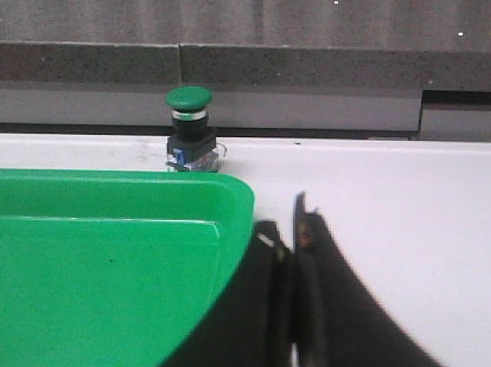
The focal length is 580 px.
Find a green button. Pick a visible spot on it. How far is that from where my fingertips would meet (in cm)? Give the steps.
Where the fingertips would meet: at (295, 263), depth: about 11.7 cm
Green button: at (186, 98), depth: about 46.0 cm
Ahead = object depth - fingertip depth = 46.0 - 11.7 = 34.3 cm
Right of the fingertips: about -7.7 cm
Down from the fingertips: about -3.6 cm
Distance = sqrt(ahead^2 + right^2 + down^2) = sqrt(34.3^2 + (-7.7)^2 + (-3.6)^2) = 35.3 cm
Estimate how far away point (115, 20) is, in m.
0.592
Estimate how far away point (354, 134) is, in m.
0.570
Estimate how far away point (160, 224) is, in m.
0.429
